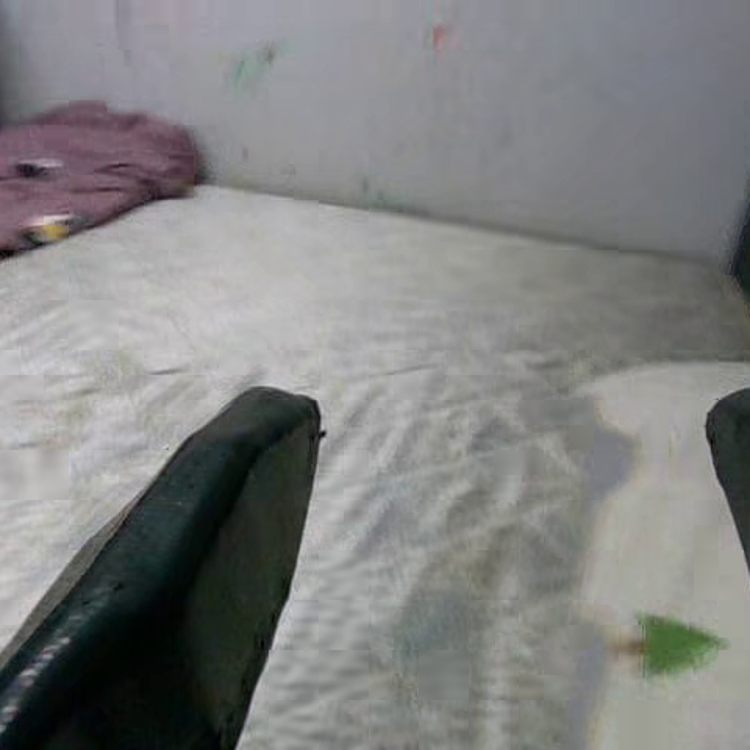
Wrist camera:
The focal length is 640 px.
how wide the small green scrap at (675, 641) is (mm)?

That'd be about 28 millimeters.

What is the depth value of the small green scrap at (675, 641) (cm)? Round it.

I'd say 36 centimeters.

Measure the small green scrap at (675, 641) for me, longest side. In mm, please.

My estimate is 46 millimeters.

